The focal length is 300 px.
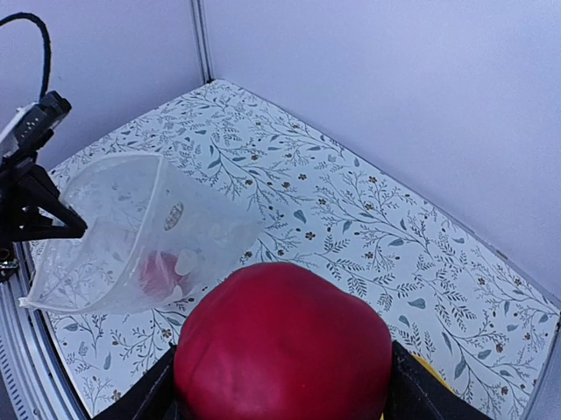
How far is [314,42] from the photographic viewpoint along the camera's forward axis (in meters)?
0.56

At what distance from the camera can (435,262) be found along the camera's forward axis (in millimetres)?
474

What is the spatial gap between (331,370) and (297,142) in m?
0.64

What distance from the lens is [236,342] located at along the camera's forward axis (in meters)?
0.07

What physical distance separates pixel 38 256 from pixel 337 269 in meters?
0.60

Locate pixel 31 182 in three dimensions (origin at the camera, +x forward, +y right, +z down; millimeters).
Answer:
(201, -223, -23)

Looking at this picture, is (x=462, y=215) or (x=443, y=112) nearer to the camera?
(x=443, y=112)

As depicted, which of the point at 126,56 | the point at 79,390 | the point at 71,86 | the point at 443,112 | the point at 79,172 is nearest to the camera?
the point at 79,172

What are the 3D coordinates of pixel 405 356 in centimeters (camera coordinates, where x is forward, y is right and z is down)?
(7.9, 3.8, 4.6)

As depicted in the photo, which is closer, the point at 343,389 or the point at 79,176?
the point at 343,389

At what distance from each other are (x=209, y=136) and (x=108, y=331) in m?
0.49

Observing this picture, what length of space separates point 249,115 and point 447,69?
19.57 inches

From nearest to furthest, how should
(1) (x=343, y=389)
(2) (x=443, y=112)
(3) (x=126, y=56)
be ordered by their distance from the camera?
(1) (x=343, y=389), (2) (x=443, y=112), (3) (x=126, y=56)

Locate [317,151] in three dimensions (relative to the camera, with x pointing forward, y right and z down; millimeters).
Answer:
(654, 80, -126)

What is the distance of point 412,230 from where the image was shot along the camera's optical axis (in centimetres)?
51.8

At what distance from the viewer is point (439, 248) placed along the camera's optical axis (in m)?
0.49

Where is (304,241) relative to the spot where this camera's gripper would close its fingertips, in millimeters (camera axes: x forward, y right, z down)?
(416, 38, 4)

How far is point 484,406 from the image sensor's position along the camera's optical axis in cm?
30.9

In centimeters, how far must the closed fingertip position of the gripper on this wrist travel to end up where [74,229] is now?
24.4

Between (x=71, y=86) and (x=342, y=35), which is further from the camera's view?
(x=71, y=86)

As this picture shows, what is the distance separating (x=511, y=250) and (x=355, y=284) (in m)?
0.34

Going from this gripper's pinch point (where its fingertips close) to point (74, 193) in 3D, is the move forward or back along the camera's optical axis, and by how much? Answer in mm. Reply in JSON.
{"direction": "forward", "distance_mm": 138}

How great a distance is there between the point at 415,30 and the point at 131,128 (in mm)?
724

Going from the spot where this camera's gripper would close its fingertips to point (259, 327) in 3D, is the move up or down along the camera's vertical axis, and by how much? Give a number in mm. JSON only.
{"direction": "up", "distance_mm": 22}

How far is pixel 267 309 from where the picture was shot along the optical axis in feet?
0.25

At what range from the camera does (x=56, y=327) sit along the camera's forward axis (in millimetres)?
391

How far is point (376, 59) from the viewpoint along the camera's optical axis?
19.09 inches
